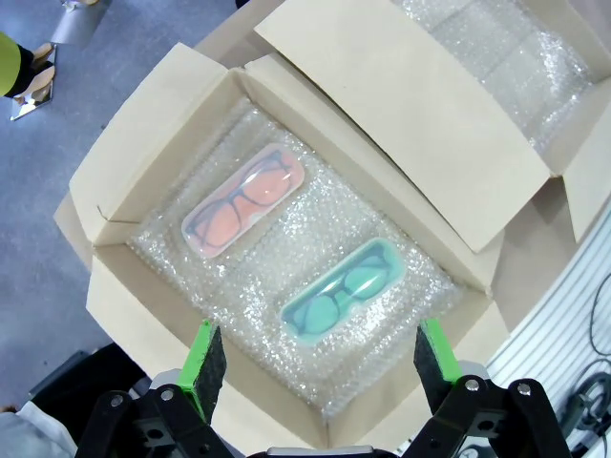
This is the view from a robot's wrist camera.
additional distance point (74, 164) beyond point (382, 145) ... 1047 mm.
